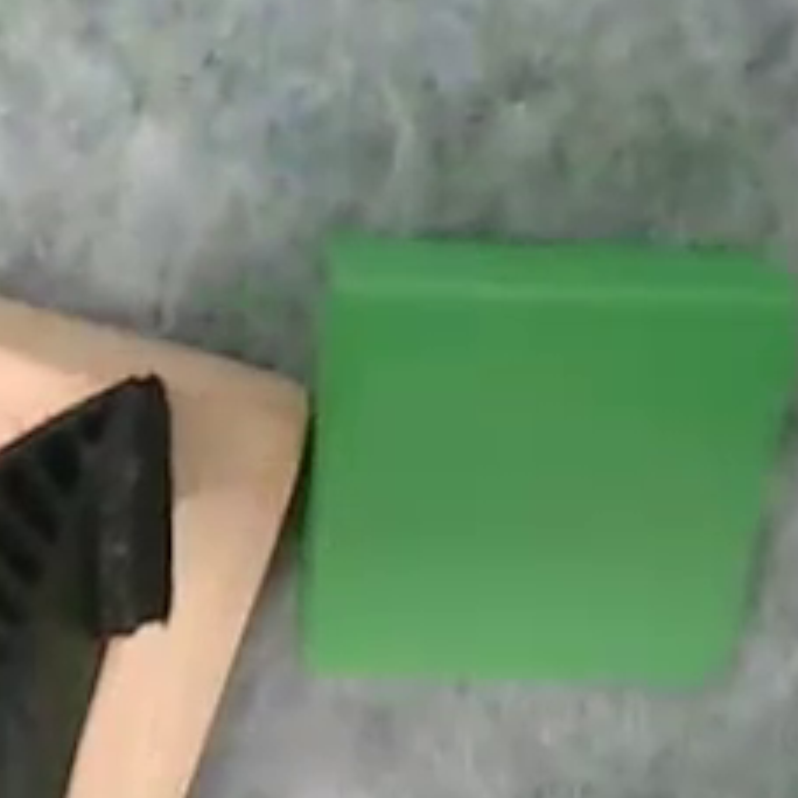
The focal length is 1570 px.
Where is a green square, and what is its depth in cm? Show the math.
Position in the image: (547, 418)
Endpoints: (318, 452), (769, 473)
Size in the image = √((769 - 318)² + (473 - 452)²) = 451 px
True size ≈ 3.5 cm
Distance = focal length · true size / size in the image = 1570 · 3.5 / 451 = 12.2 cm
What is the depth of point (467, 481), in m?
0.123
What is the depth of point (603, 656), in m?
0.130
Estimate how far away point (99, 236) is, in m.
0.121
